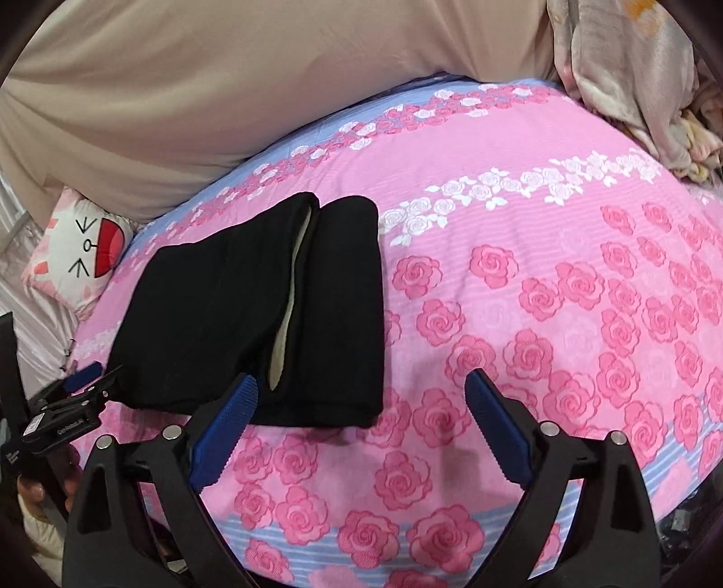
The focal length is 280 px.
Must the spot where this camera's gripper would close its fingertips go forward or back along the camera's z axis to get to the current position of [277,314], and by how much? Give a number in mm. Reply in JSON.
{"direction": "forward", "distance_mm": 34}

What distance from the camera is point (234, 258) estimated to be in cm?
20.8

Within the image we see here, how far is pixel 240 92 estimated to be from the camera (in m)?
0.366

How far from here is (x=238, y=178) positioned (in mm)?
525

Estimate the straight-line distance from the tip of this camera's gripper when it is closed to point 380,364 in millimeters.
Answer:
19

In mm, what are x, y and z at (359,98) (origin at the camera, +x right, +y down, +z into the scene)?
(-2, -391, 457)

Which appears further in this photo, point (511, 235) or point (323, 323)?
point (511, 235)

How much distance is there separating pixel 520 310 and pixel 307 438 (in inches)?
5.93

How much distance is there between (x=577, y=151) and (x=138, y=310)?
1.715 ft

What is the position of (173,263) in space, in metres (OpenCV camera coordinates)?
(-0.204, -0.034, 0.255)

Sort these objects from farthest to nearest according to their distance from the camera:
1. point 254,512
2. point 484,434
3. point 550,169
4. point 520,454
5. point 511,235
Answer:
point 550,169 > point 511,235 > point 254,512 > point 484,434 > point 520,454

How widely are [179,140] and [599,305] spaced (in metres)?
0.694

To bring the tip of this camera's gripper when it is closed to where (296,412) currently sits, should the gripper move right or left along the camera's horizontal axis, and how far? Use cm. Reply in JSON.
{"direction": "left", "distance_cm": 3.6}

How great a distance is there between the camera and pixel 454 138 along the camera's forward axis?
0.993 feet

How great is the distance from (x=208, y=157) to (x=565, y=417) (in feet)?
2.324

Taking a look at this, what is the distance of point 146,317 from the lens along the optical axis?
22.3 cm

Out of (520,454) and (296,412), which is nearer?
(520,454)

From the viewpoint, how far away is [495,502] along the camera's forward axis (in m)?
0.093

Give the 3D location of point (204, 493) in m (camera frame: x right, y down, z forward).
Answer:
(-0.114, 0.146, 0.142)

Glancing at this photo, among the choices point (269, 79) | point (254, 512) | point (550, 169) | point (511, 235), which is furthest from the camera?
point (269, 79)

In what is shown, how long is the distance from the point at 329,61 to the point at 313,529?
581 mm

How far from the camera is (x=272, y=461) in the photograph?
14.8cm

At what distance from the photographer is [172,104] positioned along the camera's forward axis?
0.339 meters

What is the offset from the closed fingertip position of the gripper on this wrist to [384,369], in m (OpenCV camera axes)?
(0.013, 0.008, 0.032)

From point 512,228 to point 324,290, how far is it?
14.8 centimetres

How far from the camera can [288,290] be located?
0.172 meters

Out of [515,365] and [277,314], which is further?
[277,314]
